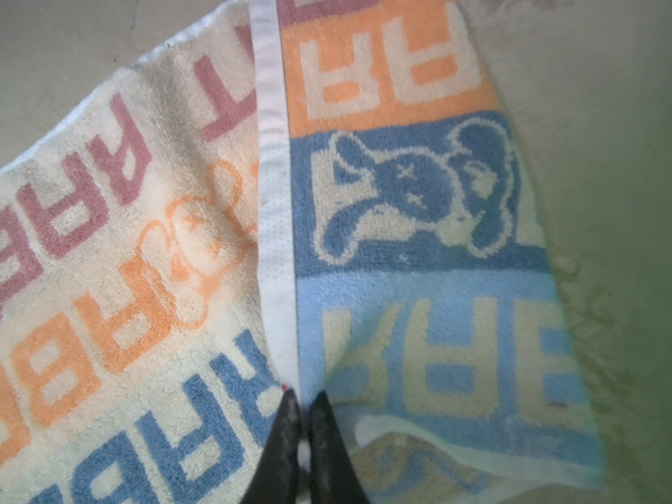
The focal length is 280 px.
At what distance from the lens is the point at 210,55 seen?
0.14 meters

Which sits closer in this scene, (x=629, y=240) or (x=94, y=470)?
(x=94, y=470)

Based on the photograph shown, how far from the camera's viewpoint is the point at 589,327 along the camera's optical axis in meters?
0.13

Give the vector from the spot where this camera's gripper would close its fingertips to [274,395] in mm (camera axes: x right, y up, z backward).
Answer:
(-15, -9, -28)

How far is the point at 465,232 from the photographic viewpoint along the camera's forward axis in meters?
0.13

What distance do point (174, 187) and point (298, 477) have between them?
0.12 m

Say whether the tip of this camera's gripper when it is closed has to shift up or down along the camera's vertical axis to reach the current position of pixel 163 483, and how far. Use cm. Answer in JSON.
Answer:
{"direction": "down", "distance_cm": 4.5}

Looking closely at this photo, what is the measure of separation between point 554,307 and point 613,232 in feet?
0.13

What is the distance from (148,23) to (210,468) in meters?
0.21

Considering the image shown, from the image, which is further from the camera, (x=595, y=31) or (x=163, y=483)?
(x=595, y=31)

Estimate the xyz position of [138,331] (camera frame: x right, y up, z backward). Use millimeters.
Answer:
(-92, -35, -123)

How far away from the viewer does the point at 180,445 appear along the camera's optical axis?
0.12m

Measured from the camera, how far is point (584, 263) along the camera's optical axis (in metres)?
0.13

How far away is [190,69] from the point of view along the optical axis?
0.454 ft

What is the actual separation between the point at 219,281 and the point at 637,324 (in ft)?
0.58

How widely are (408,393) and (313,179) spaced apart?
9.7 centimetres

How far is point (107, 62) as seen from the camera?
0.14m

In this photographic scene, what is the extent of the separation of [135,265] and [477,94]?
181 mm

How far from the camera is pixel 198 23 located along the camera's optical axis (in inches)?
5.58

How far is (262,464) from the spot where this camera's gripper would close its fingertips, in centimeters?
3.1

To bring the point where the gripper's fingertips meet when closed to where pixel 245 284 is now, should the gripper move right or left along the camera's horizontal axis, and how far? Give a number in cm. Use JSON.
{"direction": "left", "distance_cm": 3.0}

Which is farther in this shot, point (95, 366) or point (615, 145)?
point (615, 145)

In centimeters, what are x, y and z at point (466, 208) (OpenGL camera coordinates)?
(5.8, 1.9, -13.5)

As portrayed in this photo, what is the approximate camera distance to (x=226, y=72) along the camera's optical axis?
0.14 meters

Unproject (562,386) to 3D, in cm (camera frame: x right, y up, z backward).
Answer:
(9.5, -5.3, -13.3)
